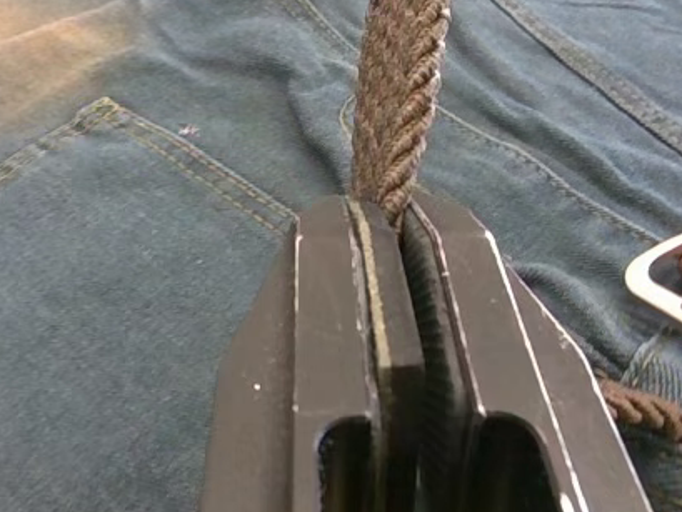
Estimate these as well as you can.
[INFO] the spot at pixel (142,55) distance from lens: 26.0 centimeters
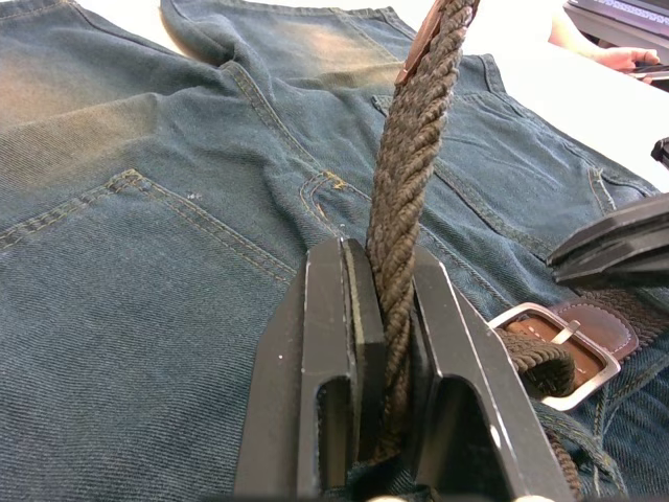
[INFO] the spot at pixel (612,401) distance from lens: 16.2 centimeters
